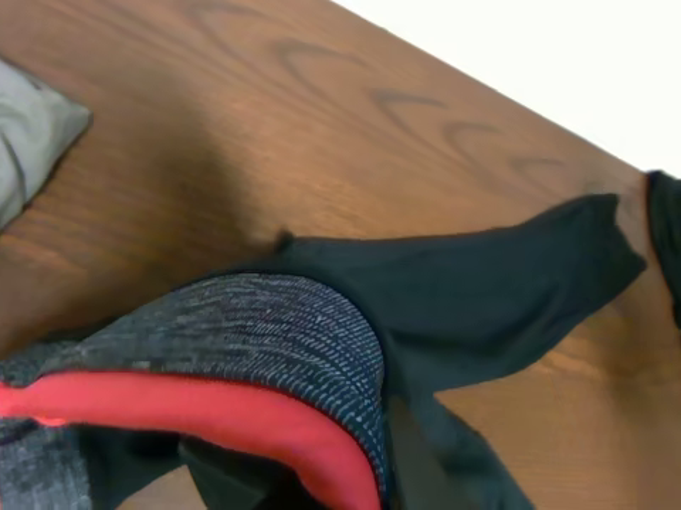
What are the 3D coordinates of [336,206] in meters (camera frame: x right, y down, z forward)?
(-0.003, -0.044, 0.413)

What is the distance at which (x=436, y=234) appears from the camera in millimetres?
458

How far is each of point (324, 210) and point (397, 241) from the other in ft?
0.256

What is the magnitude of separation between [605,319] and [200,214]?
0.485 metres

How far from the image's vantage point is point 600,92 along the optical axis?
56.9 centimetres

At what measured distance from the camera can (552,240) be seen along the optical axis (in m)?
0.538

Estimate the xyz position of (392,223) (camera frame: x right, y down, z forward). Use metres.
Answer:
(0.050, -0.030, 0.435)

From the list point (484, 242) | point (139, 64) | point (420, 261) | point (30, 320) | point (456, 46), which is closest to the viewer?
point (30, 320)

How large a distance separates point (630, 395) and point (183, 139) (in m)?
0.557

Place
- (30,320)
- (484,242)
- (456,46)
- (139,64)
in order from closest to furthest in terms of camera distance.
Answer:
1. (30,320)
2. (139,64)
3. (484,242)
4. (456,46)

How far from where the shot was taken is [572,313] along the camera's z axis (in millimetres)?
517

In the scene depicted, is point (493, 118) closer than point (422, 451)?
No

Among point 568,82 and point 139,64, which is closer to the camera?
point 139,64

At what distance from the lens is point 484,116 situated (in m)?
0.555

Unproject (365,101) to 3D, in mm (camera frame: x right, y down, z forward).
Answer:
(26, -157, 468)

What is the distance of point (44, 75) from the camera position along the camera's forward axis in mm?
330

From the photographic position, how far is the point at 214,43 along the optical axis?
405 millimetres

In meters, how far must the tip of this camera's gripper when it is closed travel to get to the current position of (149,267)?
0.267

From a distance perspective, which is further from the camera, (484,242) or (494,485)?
(484,242)

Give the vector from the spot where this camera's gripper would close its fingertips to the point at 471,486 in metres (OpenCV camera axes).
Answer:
(0.104, 0.157, 0.277)

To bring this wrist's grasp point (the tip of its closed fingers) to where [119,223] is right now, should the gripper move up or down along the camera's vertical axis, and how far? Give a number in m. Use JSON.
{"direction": "up", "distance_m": 0.056}

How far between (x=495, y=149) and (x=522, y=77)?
4.07 inches

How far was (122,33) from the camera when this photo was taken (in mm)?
368

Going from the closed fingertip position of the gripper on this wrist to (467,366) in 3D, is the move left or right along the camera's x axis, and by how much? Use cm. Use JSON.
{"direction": "right", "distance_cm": 11.3}

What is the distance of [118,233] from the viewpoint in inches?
12.63

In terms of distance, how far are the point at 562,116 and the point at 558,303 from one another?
0.274 metres

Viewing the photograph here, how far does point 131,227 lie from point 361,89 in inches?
10.50
